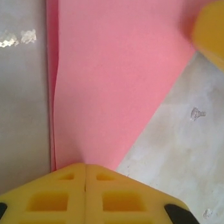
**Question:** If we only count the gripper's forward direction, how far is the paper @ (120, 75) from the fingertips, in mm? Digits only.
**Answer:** 17

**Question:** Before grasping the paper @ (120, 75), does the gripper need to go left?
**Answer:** No.

